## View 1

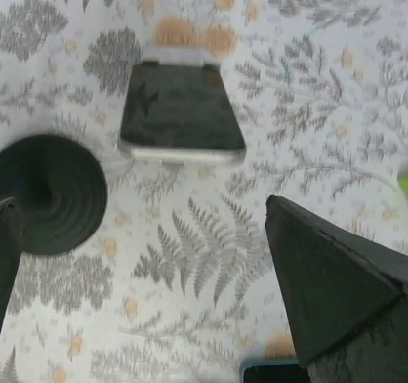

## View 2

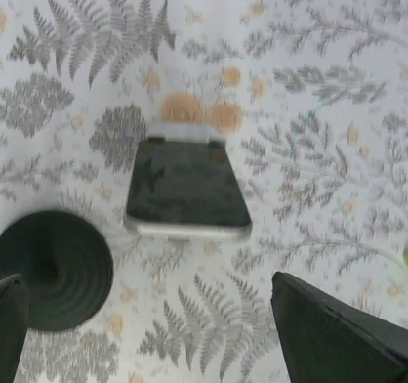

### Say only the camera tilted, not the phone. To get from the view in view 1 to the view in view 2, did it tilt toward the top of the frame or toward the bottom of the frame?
toward the top of the frame

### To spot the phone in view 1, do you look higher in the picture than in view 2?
yes

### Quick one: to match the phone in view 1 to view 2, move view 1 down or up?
down

